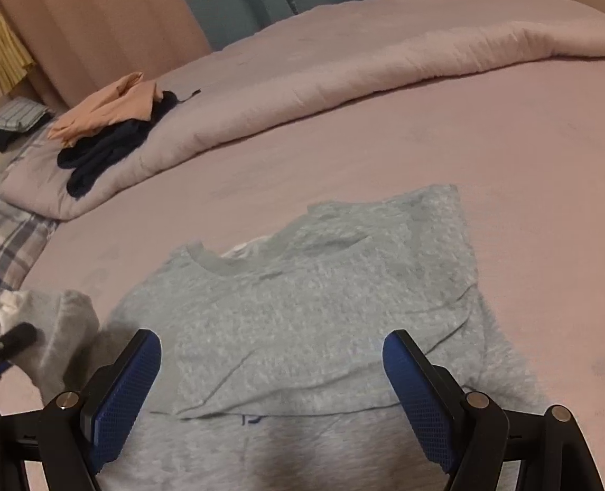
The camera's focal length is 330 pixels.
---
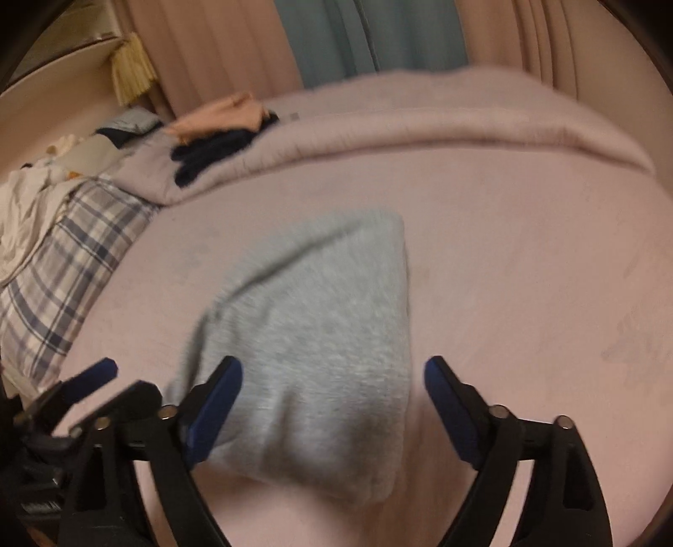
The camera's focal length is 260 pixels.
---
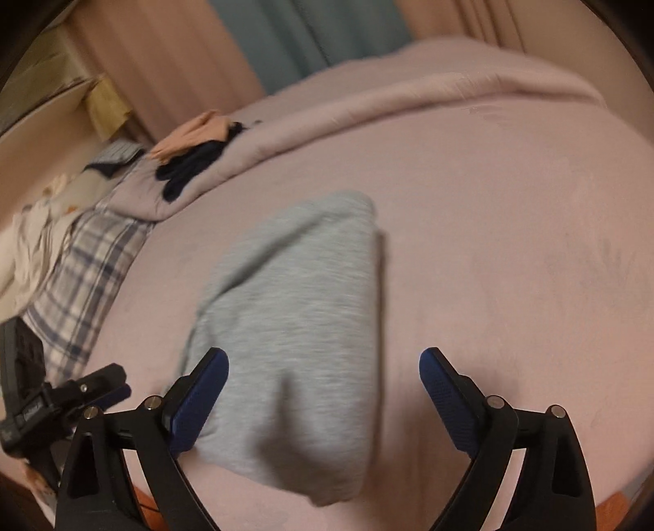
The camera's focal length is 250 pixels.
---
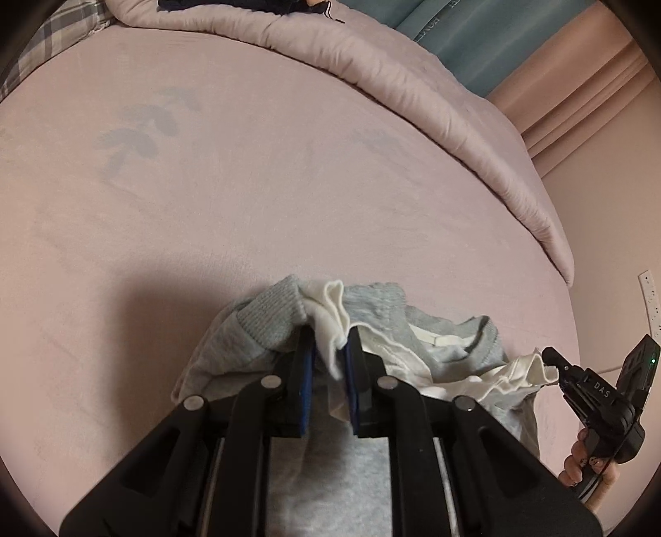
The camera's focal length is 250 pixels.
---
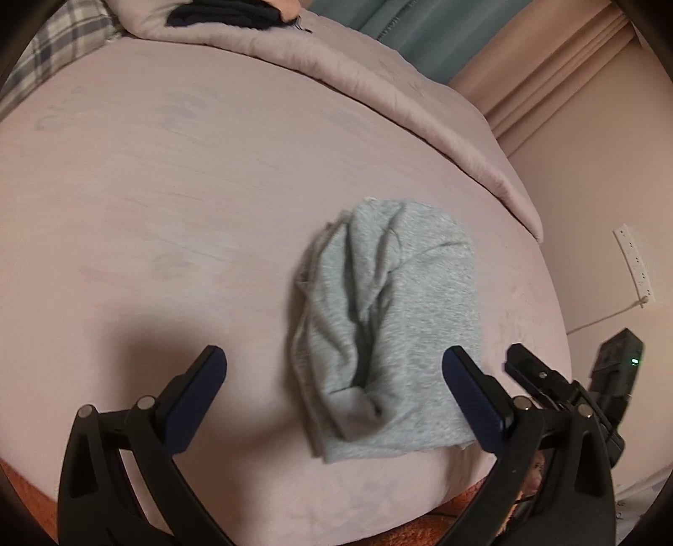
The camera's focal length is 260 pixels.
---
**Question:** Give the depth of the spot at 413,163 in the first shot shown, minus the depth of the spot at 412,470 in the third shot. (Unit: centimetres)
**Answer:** 22.4 cm

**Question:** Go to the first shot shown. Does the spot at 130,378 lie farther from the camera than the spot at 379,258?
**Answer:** no

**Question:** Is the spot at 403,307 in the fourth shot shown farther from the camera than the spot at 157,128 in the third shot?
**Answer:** no

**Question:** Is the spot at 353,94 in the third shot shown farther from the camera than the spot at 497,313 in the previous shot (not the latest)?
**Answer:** yes

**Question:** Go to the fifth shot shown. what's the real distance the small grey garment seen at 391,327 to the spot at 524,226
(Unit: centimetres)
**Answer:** 93.7 cm

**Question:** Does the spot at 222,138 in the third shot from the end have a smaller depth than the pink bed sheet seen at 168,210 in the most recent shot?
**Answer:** no

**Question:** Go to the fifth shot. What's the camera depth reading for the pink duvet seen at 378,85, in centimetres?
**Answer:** 47.3 cm

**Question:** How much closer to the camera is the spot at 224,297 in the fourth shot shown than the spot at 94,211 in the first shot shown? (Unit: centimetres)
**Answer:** 53.3 cm

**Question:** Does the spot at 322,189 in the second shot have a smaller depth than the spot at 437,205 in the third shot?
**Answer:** no

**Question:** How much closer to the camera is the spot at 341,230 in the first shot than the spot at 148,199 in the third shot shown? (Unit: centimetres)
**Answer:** 41.6 cm

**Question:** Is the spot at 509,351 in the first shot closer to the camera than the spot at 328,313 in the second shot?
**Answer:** yes

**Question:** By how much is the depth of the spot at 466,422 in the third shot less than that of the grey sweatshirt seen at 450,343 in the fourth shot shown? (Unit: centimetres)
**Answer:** 13.8 cm

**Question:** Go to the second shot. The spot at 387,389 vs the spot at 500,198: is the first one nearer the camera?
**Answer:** yes

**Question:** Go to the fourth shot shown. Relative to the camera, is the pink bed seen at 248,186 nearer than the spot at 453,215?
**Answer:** yes

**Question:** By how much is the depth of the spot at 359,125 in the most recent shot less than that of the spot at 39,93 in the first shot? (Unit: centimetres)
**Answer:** 65.0 cm

